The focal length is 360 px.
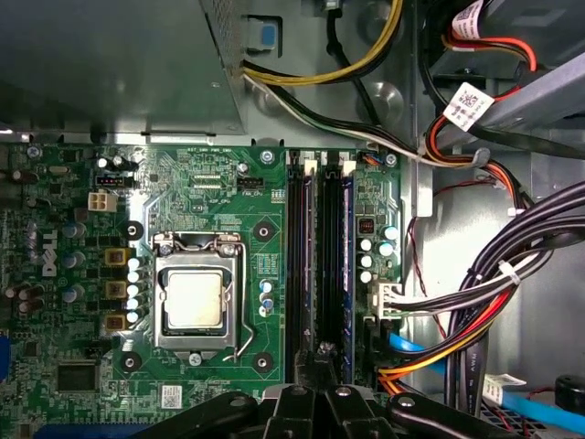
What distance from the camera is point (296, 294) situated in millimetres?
207

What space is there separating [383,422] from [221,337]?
0.433ft

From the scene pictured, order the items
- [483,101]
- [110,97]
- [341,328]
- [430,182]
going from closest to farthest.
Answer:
1. [483,101]
2. [110,97]
3. [341,328]
4. [430,182]

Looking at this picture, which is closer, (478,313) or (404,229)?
(478,313)

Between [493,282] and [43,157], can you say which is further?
[43,157]

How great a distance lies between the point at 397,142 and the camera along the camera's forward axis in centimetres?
20.4

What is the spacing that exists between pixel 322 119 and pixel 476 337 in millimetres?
137

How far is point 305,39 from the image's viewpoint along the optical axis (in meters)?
0.224

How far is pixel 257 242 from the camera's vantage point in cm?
21.0

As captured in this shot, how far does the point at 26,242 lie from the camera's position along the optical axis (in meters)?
0.204

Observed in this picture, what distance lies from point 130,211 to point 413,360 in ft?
0.559

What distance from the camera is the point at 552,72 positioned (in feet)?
0.366

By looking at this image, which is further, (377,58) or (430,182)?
(430,182)

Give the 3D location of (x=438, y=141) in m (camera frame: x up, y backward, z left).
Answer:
(0.044, -0.190, -0.078)

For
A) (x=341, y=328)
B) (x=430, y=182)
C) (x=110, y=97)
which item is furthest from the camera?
(x=430, y=182)

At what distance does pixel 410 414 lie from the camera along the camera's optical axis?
0.094 metres

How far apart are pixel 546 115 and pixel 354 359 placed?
13.7cm

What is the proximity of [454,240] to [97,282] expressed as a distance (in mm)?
218

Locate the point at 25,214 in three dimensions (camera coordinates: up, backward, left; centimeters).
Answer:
(0.6, -20.4, 15.2)

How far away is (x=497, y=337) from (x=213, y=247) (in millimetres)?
191

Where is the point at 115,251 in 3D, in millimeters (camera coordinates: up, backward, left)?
(-15, -200, 97)

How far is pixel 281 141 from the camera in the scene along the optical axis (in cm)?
22.0

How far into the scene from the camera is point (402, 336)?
21.9cm
